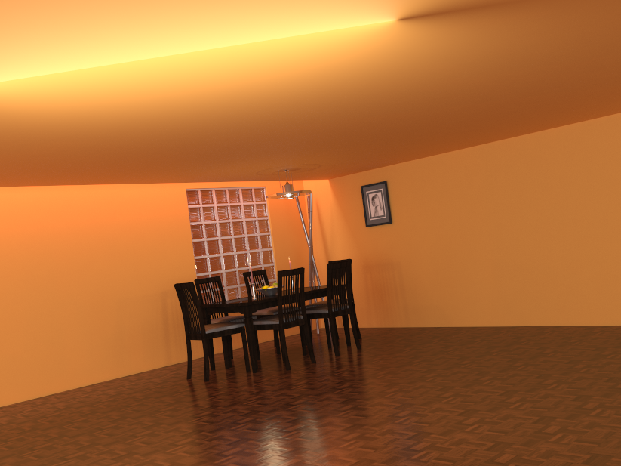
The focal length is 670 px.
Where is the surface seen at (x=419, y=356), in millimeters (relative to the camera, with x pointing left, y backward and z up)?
(-855, -5218, -967)

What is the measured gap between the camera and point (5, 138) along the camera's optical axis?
3523 mm

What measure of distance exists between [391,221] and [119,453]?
166 inches

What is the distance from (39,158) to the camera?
4.21 meters

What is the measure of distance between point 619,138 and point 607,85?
140cm

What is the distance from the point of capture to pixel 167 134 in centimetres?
396

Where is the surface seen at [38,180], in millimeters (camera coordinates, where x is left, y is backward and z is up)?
(2049, -5055, 397)

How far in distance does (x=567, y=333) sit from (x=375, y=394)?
2.14m

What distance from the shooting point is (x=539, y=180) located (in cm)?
589

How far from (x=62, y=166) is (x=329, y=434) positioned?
2.62 meters

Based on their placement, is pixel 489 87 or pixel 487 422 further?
pixel 489 87

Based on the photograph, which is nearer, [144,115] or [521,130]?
[144,115]

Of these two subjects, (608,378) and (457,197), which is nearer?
(608,378)

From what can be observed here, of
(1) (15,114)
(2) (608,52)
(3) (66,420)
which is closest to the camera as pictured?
(1) (15,114)

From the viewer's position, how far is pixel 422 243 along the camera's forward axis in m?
6.83

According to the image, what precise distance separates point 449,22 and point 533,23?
0.40m

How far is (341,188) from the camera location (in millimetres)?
7573

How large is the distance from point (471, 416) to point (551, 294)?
9.42ft

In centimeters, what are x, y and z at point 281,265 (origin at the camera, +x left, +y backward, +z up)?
(33, -763, -37)

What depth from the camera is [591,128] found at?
553cm

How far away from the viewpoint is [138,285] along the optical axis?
6.35 meters

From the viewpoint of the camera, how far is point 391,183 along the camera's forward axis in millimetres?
7053

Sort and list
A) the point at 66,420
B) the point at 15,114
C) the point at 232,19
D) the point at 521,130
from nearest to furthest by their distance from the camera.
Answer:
the point at 232,19, the point at 15,114, the point at 66,420, the point at 521,130
